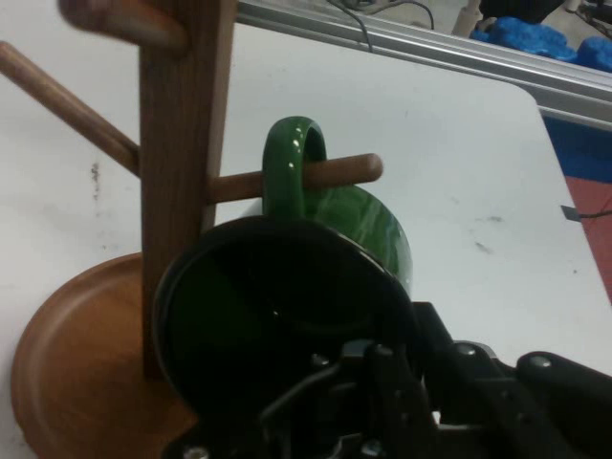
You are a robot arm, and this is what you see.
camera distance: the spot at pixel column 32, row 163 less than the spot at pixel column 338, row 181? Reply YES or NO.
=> NO
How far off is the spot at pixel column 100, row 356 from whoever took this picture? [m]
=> 0.294
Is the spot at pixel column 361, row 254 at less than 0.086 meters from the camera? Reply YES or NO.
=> NO
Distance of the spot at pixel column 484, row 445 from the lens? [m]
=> 0.106
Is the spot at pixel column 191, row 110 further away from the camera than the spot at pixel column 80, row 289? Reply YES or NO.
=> NO
